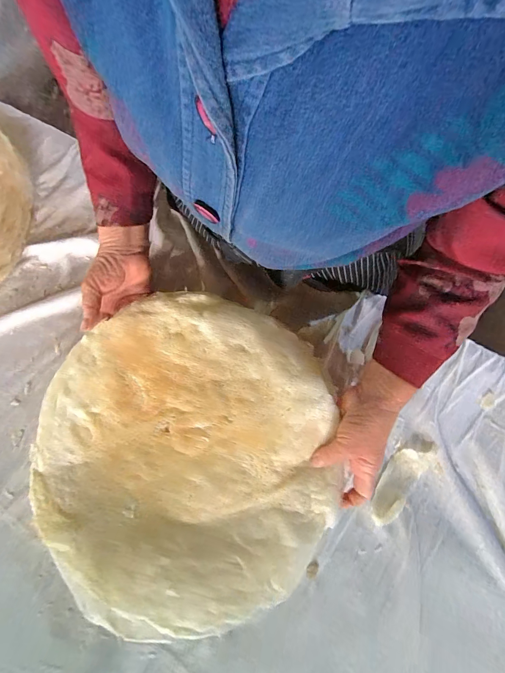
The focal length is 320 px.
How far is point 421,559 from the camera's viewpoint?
1.345 feet

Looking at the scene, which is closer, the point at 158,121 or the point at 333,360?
the point at 158,121

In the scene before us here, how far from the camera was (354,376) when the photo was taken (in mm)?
452

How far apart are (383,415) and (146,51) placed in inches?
13.49

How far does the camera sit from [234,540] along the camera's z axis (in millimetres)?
375

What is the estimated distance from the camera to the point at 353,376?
0.452 meters

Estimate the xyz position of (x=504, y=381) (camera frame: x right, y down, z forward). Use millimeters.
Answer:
(341, 60, 439)

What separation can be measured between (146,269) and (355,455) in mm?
336

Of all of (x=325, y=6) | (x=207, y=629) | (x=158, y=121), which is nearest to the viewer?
(x=325, y=6)

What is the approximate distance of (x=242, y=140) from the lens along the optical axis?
0.190m

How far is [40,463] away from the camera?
0.402 m

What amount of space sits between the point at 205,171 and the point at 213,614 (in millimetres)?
435

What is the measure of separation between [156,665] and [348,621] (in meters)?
0.232

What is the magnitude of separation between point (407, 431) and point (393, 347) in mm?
159

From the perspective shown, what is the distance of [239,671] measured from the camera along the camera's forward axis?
384mm

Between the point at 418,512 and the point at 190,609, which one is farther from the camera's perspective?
the point at 418,512

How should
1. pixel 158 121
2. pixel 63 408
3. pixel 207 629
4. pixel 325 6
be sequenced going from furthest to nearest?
pixel 63 408 > pixel 207 629 > pixel 158 121 > pixel 325 6

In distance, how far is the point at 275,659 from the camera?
0.386 m

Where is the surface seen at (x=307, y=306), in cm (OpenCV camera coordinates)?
(7.7, -4.2, 45.9)

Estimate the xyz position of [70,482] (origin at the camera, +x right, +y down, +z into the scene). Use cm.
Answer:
(-22.2, 17.8, 39.7)

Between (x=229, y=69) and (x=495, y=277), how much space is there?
0.283 metres

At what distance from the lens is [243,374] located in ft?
1.249

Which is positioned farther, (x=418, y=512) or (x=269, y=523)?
(x=418, y=512)
